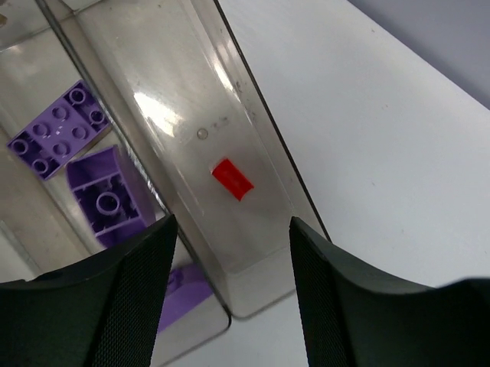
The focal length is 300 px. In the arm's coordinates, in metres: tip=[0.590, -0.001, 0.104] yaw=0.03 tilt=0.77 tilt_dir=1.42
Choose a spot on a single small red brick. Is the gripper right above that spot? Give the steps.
Single small red brick: at (231, 178)
Spot straight below the gripper: (219, 195)
Gap right in the image ≈ 0.007 m
Gap up in the image ≈ 0.015 m
Image right, in the arm's axes = (cos(yaw), sin(yaw)) = (cos(0.03), sin(0.03)) = (1.000, 0.030)
Image up, in the arm's axes = (-sin(yaw), cos(yaw)) = (-0.030, 1.000)
Move = gap right × image right + gap up × image up = 0.007 × (1.000, 0.030) + 0.015 × (-0.030, 1.000) = (0.007, 0.015) m
Target = tip + move = (0.590, -0.001) + (0.007, 0.015) = (0.597, 0.014) m
Distance to move = √(0.007² + 0.015²) = 0.017 m
Lined up (within 0.02 m)? 0.017 < 0.02, so yes
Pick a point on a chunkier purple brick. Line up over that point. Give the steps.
Chunkier purple brick: at (108, 195)
Spot straight below the gripper: (219, 195)
Gap right in the image ≈ -0.071 m
Gap up in the image ≈ 0.007 m
Image right, in the arm's axes = (cos(yaw), sin(yaw)) = (cos(0.03), sin(0.03)) = (1.000, 0.030)
Image up, in the arm's axes = (-sin(yaw), cos(yaw)) = (-0.030, 1.000)
Move = gap right × image right + gap up × image up = -0.071 × (1.000, 0.030) + 0.007 × (-0.030, 1.000) = (-0.071, 0.005) m
Target = tip + move = (0.590, -0.001) + (-0.071, 0.005) = (0.519, 0.004) m
Distance to move = √((-0.071)² + 0.005²) = 0.071 m
Lined up to begin with (within 0.02 m)? 0.071 ≥ 0.02, so no
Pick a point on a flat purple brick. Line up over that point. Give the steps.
Flat purple brick: at (58, 128)
Spot straight below the gripper: (219, 195)
Gap right in the image ≈ -0.103 m
Gap up in the image ≈ 0.048 m
Image right, in the arm's axes = (cos(yaw), sin(yaw)) = (cos(0.03), sin(0.03)) = (1.000, 0.030)
Image up, in the arm's axes = (-sin(yaw), cos(yaw)) = (-0.030, 1.000)
Move = gap right × image right + gap up × image up = -0.103 × (1.000, 0.030) + 0.048 × (-0.030, 1.000) = (-0.104, 0.045) m
Target = tip + move = (0.590, -0.001) + (-0.104, 0.045) = (0.486, 0.044) m
Distance to move = √((-0.104)² + 0.045²) = 0.113 m
Lined up to begin with (within 0.02 m)? 0.113 ≥ 0.02, so no
